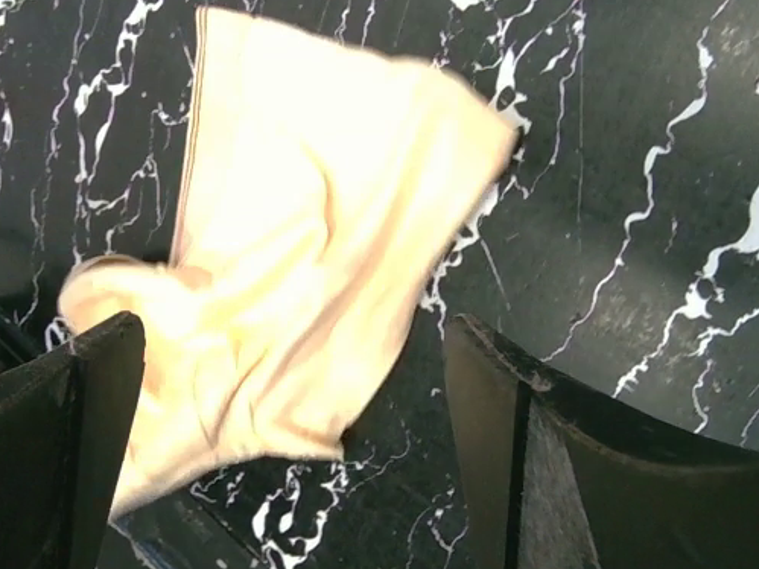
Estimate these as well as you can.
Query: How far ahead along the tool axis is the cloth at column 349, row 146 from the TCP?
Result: 5.7 in.
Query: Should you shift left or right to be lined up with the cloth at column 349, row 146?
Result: Right.
